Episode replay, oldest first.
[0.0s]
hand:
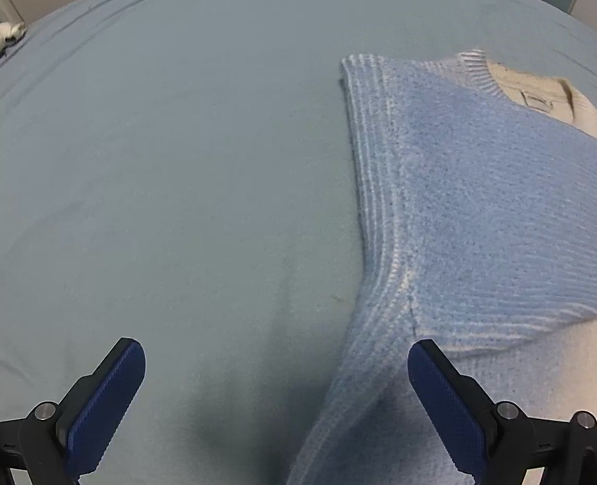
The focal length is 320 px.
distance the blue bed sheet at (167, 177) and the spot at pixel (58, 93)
About 9.9in.
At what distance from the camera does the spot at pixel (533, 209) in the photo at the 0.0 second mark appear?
About 8.2in.
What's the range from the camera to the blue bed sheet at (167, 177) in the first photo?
About 9.2in.
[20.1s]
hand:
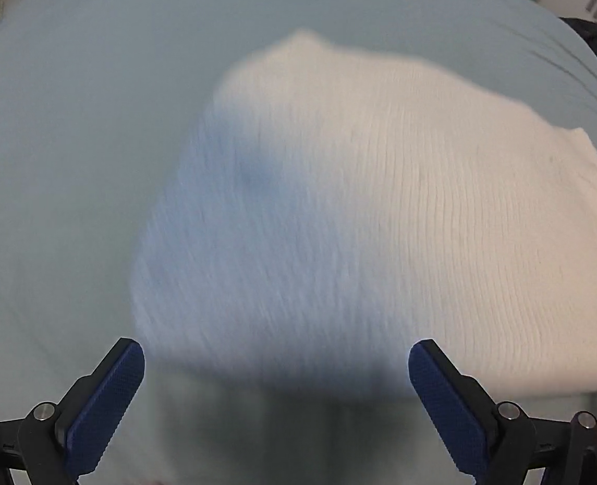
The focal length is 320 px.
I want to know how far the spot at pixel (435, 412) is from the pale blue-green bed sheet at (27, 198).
About 11.9in.
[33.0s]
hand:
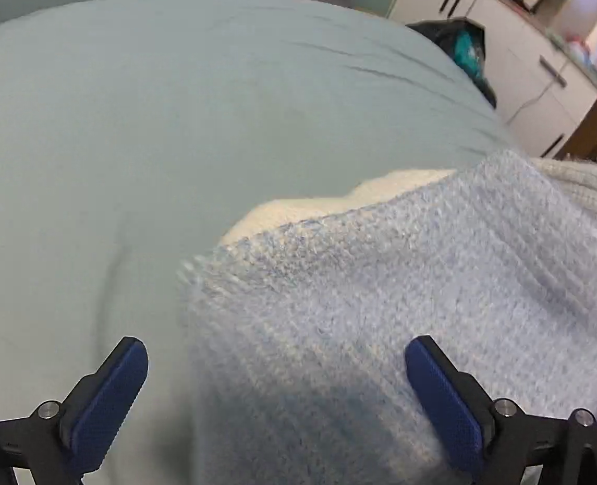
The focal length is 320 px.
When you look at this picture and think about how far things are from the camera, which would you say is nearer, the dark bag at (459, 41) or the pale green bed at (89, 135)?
The pale green bed.
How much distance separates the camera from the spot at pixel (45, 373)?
About 5.5in.
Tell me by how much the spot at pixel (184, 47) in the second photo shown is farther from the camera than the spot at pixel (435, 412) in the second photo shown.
About 6.5in.
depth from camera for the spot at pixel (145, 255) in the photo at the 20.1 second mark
About 7.3in.
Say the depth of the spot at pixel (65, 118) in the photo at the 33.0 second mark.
About 9.1in.
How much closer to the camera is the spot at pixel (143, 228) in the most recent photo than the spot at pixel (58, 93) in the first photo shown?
3.2in.
